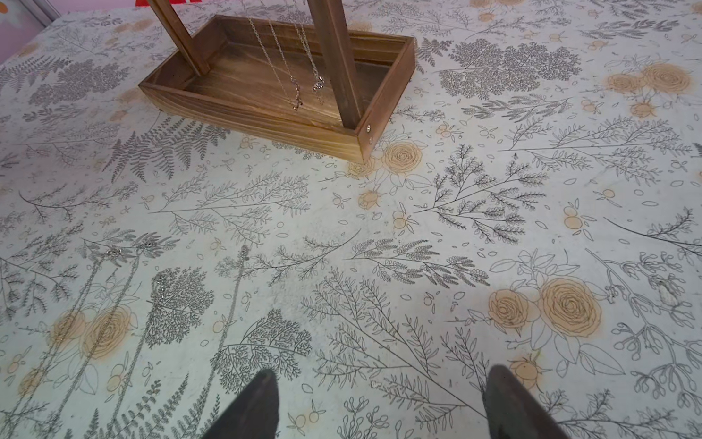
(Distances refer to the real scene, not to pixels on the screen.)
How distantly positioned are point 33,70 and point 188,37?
35.1 cm

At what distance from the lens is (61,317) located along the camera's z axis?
299 mm

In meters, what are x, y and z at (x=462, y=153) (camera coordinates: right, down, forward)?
(0.109, -0.060, 0.297)

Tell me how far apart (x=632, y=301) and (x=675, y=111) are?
19.7cm

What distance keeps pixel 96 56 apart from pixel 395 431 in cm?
67.9

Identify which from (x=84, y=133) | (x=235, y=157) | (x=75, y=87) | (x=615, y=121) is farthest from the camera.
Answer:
(x=75, y=87)

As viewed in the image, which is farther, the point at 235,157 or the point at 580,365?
the point at 235,157

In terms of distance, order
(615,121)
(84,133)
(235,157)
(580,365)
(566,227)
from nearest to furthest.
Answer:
(580,365)
(566,227)
(615,121)
(235,157)
(84,133)

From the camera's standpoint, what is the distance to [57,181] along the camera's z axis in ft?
1.310

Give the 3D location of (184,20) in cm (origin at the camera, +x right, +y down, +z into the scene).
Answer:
(-28.7, -32.5, 57.0)

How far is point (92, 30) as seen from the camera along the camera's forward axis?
0.616 meters

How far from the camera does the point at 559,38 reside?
352 millimetres

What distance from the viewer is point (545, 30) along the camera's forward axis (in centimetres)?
36.3

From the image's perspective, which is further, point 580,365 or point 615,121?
point 615,121

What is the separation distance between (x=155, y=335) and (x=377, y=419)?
18.6 centimetres

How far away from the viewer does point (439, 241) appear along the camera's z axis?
0.839 feet

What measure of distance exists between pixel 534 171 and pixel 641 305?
121mm

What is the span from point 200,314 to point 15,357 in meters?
0.155

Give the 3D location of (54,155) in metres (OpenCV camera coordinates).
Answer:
(-0.366, -0.075, 0.428)

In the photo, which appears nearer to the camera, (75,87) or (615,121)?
(615,121)

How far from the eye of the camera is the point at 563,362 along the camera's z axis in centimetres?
19.5

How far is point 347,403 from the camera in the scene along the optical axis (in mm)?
214

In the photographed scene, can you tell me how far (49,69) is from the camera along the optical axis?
0.561 metres
